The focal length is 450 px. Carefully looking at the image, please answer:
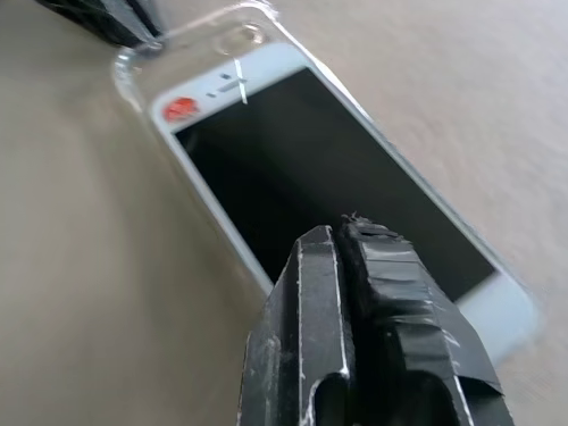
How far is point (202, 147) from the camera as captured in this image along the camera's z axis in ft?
0.474

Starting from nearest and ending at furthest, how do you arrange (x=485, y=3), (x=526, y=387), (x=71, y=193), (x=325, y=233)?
(x=325, y=233) → (x=526, y=387) → (x=71, y=193) → (x=485, y=3)

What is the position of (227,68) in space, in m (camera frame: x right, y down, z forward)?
(-0.020, -0.051, 0.158)

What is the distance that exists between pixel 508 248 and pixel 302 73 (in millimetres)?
89

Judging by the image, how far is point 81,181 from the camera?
144 mm

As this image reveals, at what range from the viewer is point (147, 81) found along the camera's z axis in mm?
159

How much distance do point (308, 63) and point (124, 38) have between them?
66 mm

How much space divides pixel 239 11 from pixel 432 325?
5.94 inches

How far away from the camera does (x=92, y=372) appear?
0.398 ft

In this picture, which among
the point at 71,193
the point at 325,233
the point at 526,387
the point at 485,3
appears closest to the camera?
the point at 325,233

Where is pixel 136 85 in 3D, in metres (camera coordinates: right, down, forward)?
(-0.052, -0.045, 0.158)

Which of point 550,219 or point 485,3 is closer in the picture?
point 550,219

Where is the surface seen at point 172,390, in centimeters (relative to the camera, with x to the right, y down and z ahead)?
(-3.0, 4.7, 11.9)

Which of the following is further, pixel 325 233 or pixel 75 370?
pixel 75 370

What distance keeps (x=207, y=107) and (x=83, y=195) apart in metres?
0.049

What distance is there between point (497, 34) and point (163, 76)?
0.129m

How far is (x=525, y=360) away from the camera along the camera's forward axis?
0.396ft

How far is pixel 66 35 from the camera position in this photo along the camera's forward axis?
0.167 metres

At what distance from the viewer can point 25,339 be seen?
0.125 m

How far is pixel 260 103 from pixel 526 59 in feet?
0.341

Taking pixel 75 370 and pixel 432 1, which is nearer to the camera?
pixel 75 370

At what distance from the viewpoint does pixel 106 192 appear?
0.143 m

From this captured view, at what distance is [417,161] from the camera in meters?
0.146
